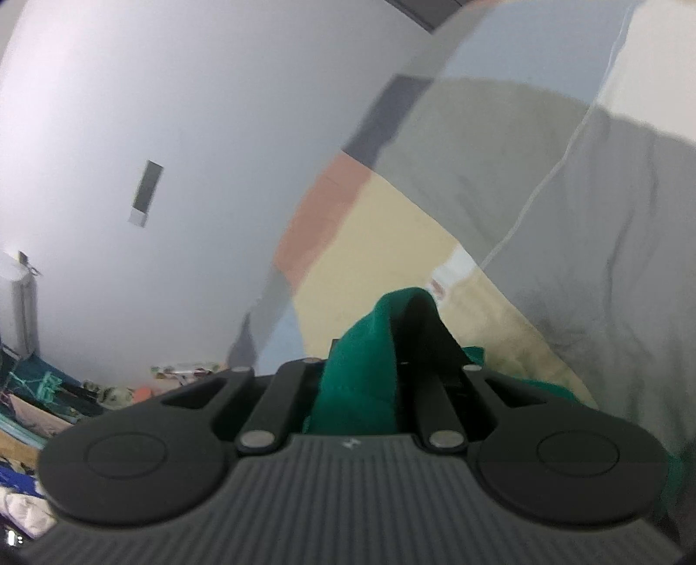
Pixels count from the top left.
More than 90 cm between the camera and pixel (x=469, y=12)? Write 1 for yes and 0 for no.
0
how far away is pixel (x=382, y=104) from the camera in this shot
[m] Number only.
0.459
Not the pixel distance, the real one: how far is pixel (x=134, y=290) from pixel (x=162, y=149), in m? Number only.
0.816
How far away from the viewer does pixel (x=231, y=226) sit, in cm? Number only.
150.7
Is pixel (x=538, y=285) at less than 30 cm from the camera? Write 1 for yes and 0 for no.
1
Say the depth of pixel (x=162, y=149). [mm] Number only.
1234
